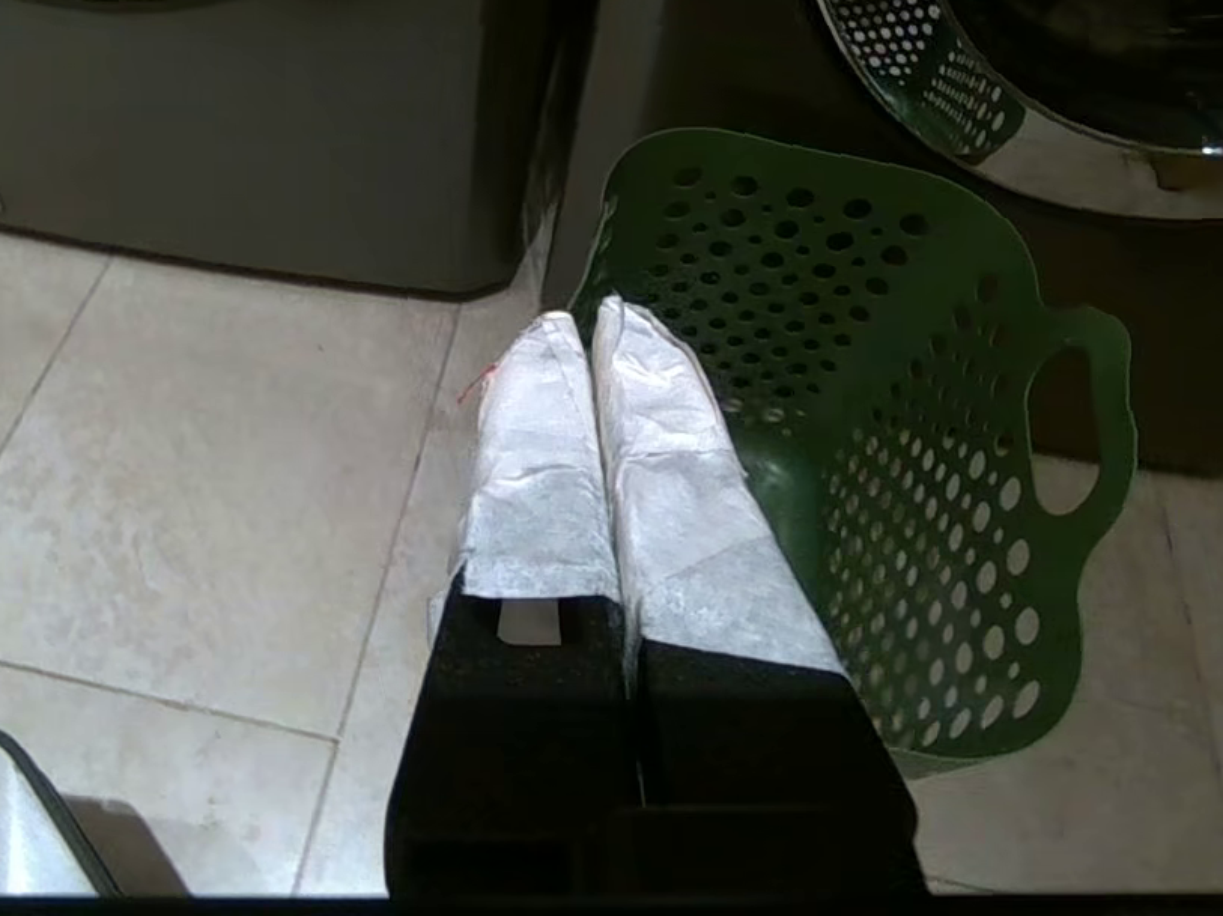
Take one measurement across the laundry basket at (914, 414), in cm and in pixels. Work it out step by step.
True size ≈ 36.4 cm
Edge pixels: (707, 130), (1081, 642)
Apparent size = √((1081 - 707)² + (642 - 130)²) = 634 px
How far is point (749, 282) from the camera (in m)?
0.716
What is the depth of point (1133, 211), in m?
0.621
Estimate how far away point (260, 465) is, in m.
0.819
